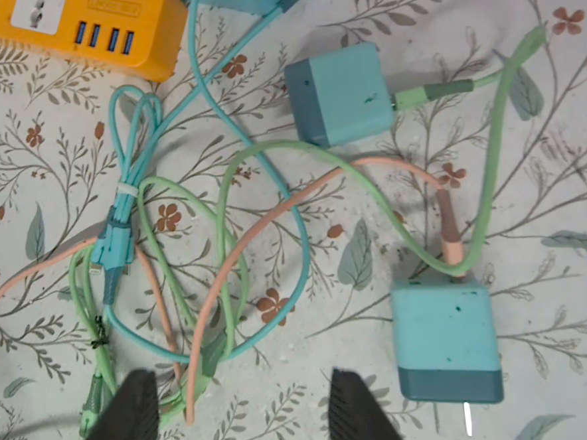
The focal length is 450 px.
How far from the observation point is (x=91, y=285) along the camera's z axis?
0.27 m

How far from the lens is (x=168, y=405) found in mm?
261

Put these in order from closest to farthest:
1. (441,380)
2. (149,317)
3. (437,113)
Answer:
(441,380) < (437,113) < (149,317)

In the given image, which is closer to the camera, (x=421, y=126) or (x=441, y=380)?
(x=441, y=380)

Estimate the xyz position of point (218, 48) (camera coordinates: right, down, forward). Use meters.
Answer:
(-0.045, -0.095, 0.249)

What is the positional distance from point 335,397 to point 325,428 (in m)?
0.16

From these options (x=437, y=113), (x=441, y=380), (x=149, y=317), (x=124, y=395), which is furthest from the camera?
(x=149, y=317)

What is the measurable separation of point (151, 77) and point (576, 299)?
0.781ft

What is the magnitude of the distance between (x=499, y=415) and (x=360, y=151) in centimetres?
13.1

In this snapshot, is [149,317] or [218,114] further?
[149,317]

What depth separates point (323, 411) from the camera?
24.9cm

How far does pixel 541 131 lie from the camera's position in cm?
22.6

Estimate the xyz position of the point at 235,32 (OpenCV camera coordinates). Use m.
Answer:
(-0.035, -0.103, 0.247)

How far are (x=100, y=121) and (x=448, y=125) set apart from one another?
20.2 centimetres

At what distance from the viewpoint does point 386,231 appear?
0.24 metres

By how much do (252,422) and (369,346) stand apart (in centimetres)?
7.3

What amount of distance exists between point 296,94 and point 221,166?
6.3 centimetres

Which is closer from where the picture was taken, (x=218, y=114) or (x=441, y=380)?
(x=441, y=380)

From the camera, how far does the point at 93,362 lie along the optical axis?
0.27 meters

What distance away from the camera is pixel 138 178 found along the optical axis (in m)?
0.24

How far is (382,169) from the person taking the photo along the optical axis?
239mm

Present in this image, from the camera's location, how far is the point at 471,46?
0.23 m

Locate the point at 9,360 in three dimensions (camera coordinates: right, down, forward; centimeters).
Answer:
(-18.0, 8.1, 27.6)
